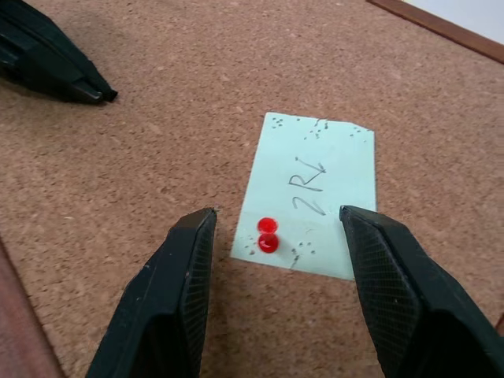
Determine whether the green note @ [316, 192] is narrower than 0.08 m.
yep
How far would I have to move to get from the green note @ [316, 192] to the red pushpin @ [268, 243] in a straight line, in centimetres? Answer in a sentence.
The vector from the green note @ [316, 192] to the red pushpin @ [268, 243] has a length of 3.0 cm.
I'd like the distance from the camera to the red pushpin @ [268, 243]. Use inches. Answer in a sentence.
From the viewpoint of this photo, the red pushpin @ [268, 243] is 4.3 in away.
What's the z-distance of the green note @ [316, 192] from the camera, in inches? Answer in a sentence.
Looking through the camera, the green note @ [316, 192] is about 4.9 in away.
